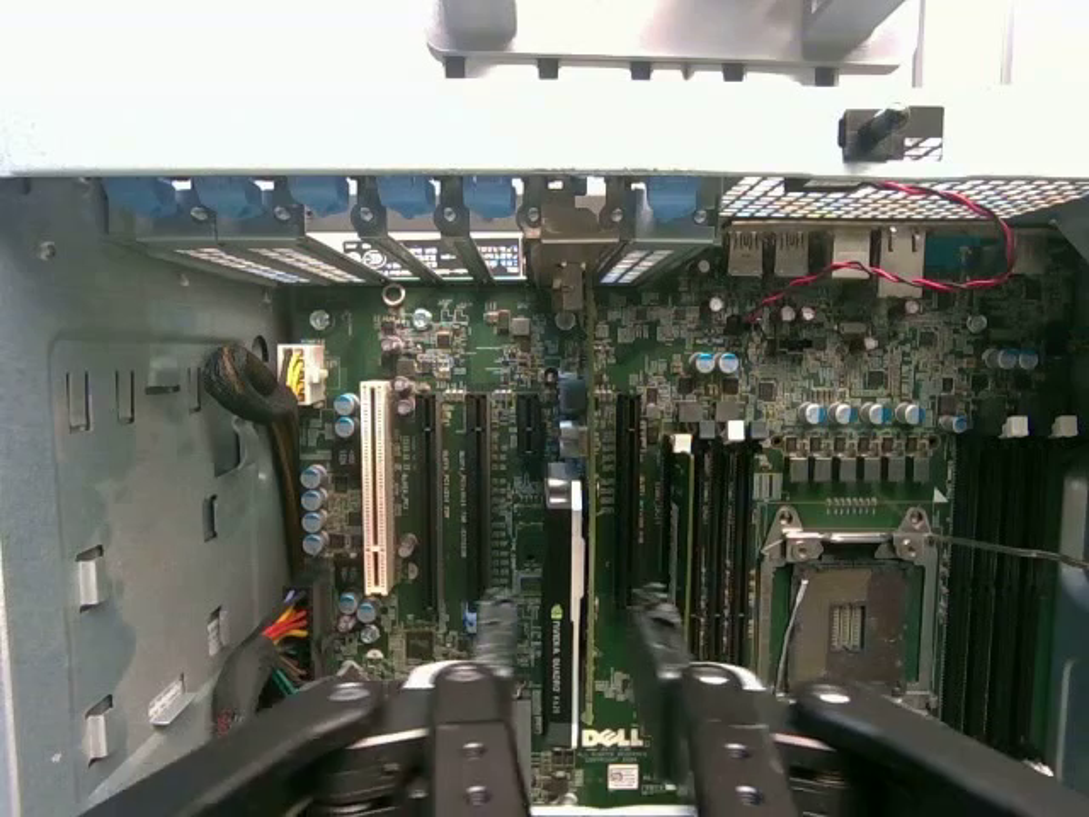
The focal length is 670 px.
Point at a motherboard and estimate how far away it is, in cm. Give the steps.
Location: (698, 441)
Opposite edges: (303, 549), (954, 509)
Apparent size = √((954 − 303)² + (549 − 509)²) = 652 px
Actual size ≈ 27.3 cm
Depth = focal length × actual size ÷ apparent size = 670 × 27.3 ÷ 652 = 28.1 cm
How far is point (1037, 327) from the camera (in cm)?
27.6
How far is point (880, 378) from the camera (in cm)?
27.6
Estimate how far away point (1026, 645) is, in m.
0.285
